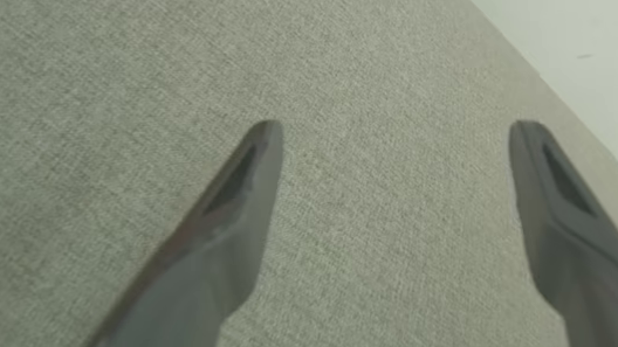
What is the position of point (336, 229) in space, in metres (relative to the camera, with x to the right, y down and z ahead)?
(0.010, 0.019, 0.208)

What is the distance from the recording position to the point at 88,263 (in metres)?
0.157

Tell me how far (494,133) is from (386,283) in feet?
0.443

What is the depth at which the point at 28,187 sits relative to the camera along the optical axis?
0.154 m

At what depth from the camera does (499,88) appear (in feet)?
1.145

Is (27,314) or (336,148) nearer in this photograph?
(27,314)

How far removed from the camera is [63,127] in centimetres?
16.3

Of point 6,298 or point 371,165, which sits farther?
point 371,165

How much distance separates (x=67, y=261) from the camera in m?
0.154

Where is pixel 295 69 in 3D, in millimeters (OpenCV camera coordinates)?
(-5, -40, 223)

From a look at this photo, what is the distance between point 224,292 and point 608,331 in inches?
1.98

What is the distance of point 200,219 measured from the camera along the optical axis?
0.286 ft

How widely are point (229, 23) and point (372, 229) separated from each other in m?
0.093

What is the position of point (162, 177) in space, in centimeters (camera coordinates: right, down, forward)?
(-4.2, 0.0, 17.5)

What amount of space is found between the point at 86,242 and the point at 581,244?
0.124 meters

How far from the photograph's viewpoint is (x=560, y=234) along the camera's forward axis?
79mm

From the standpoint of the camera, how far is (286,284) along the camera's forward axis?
189mm

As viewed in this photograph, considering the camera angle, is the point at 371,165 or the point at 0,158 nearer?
the point at 0,158

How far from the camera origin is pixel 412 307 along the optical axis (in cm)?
21.8

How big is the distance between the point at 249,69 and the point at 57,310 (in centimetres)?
9.8

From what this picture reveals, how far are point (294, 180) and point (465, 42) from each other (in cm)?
19.1
